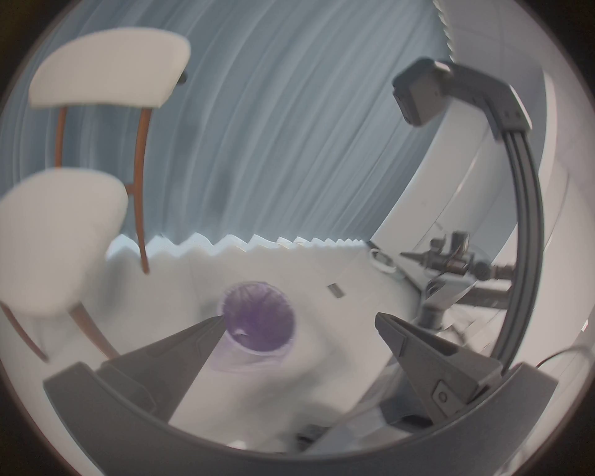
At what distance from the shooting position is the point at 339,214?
4.421ft

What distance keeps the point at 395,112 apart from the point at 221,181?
4.133 ft

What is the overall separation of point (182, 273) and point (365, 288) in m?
1.291

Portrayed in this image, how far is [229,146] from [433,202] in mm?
2239

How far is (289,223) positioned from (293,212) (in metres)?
0.095

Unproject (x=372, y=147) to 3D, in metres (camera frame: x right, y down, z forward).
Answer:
(0.538, -0.658, 1.000)

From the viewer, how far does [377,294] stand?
4.140ft

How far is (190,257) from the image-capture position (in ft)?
2.314

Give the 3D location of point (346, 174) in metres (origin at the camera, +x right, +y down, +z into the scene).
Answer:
(0.344, -0.454, 1.054)

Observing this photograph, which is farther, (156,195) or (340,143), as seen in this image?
(340,143)

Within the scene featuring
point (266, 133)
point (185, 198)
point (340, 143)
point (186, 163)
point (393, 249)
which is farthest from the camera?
point (393, 249)

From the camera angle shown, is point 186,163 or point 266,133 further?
point 266,133

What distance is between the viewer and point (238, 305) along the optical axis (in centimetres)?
42.7

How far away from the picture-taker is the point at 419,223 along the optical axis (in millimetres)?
1752

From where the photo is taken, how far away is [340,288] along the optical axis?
110.1 cm

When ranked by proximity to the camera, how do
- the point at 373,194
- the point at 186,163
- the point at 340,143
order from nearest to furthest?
1. the point at 186,163
2. the point at 340,143
3. the point at 373,194

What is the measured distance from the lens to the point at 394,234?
1969mm

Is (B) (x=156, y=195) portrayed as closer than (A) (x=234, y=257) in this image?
Yes

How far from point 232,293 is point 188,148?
0.509 meters

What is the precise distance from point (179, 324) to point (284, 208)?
794 mm

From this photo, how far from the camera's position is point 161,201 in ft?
1.772

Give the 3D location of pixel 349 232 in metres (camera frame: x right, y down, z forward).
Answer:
(0.554, -0.071, 1.669)

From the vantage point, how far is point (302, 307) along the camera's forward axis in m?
0.816
